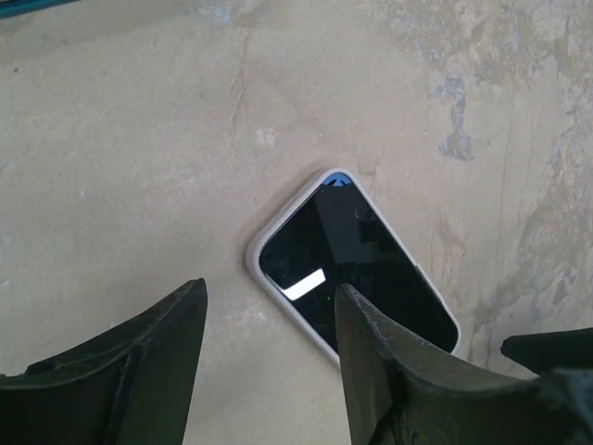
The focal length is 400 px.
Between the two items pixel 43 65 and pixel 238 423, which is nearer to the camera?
pixel 43 65

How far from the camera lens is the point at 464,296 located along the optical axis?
0.28m

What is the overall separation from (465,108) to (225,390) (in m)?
0.23

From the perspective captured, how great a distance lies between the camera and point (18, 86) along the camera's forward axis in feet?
0.50

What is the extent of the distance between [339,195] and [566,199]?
9.12 inches

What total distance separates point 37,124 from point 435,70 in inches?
8.77

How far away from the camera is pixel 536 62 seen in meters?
0.30

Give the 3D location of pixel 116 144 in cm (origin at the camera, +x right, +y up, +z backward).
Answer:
(-7.8, 3.4, -17.0)

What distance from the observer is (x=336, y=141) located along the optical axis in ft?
0.73

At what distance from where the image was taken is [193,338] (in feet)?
0.43

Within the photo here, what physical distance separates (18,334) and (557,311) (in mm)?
373

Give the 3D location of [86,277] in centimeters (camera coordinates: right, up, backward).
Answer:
(-8.9, -2.3, -16.7)

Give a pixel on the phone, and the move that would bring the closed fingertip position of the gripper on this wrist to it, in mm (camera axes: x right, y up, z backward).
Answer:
(355, 269), offset (43, 0, -74)

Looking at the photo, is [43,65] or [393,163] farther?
[393,163]

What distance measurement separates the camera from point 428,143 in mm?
255

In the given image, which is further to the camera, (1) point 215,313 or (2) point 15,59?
(1) point 215,313

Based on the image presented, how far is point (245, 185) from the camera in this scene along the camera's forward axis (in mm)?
199

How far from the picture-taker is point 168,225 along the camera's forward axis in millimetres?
182
